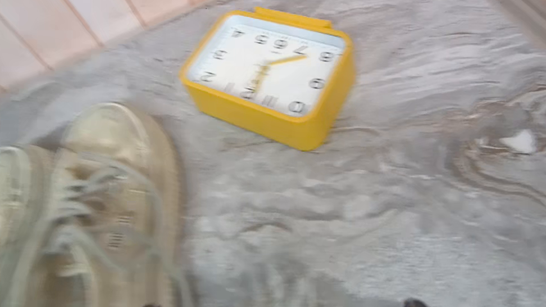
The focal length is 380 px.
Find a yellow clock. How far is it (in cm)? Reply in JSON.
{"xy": [270, 77], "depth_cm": 34.7}
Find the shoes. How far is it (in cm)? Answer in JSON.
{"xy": [118, 174], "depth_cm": 32.1}
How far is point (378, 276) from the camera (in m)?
0.26
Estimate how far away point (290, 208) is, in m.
0.31
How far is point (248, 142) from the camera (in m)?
0.36
